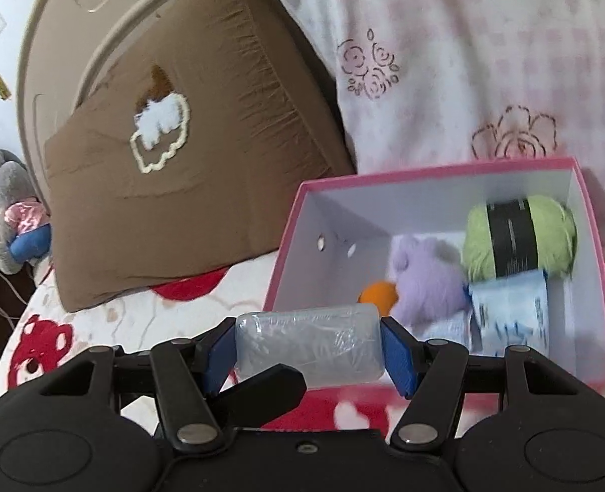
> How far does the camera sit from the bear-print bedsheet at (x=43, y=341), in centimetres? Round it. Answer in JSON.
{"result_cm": 61}
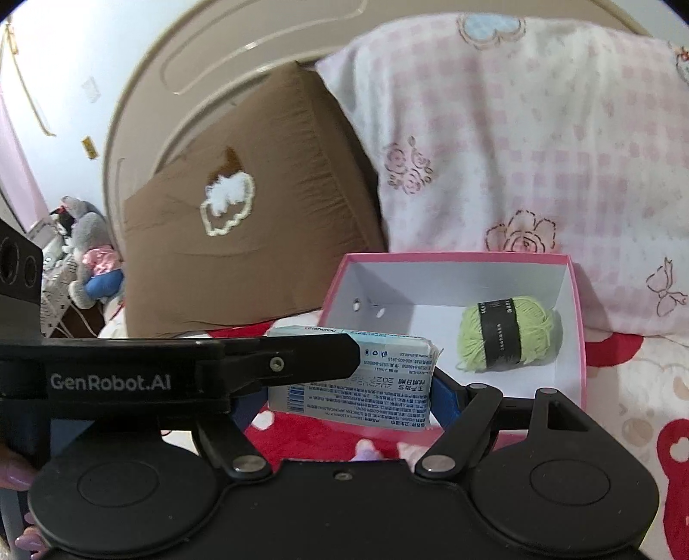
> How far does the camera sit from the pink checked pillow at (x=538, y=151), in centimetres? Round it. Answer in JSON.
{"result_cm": 26}
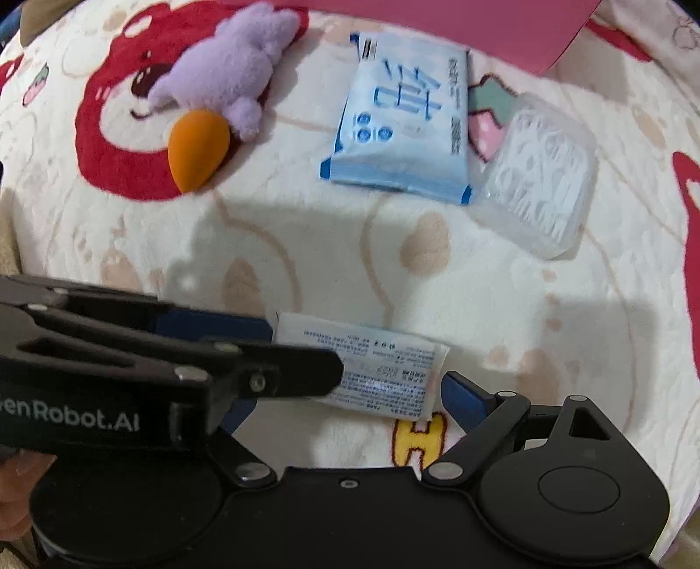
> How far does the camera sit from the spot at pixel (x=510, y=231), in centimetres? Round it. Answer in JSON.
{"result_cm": 17}
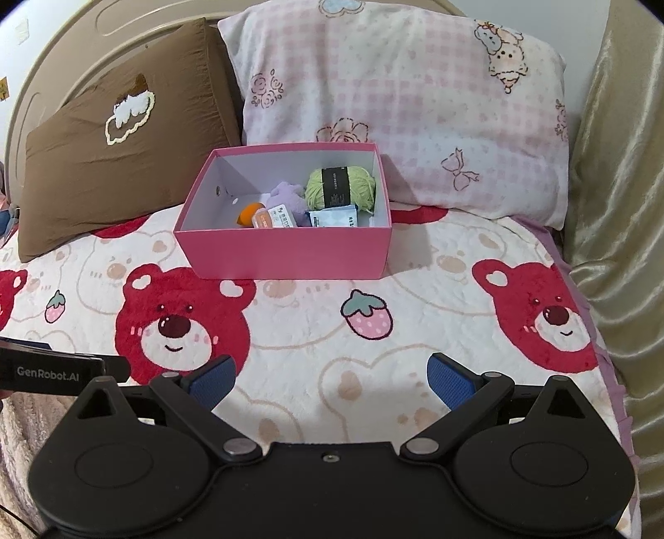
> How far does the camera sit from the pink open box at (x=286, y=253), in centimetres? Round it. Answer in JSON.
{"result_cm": 39}
